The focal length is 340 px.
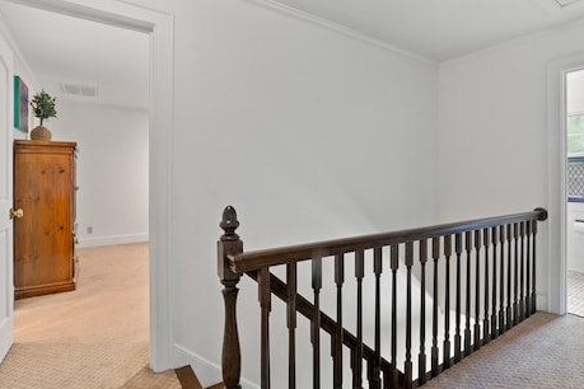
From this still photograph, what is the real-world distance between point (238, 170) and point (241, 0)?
1123 mm

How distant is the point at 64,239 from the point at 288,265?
3.03 meters

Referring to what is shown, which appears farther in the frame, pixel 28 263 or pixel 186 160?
pixel 28 263

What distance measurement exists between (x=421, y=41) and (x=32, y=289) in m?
4.15

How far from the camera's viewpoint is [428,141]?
10.9 ft

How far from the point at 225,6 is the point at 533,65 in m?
2.53

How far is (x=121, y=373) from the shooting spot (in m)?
2.05

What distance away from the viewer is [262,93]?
230 centimetres

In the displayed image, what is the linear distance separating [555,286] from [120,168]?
6229 millimetres

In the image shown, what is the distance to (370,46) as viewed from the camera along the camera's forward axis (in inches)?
112

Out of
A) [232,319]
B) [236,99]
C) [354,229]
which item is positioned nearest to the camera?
[232,319]

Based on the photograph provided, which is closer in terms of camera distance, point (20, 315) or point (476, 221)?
point (476, 221)

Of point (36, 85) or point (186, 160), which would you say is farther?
point (36, 85)

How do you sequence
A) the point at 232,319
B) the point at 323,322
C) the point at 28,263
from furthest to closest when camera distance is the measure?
the point at 28,263 > the point at 323,322 > the point at 232,319

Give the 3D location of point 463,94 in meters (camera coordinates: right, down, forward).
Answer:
(1.74, -1.01, 3.14)

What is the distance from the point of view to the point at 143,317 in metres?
2.85

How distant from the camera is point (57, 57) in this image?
371 centimetres

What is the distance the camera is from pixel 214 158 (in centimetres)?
214

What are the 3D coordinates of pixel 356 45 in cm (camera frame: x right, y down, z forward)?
(57, -130, 276)

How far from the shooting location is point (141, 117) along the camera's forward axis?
20.2ft

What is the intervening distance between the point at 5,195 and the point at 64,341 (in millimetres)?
1016

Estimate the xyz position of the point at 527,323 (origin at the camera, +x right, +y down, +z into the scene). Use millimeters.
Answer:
(1807, 981, 2459)

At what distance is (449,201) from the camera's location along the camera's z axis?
132 inches
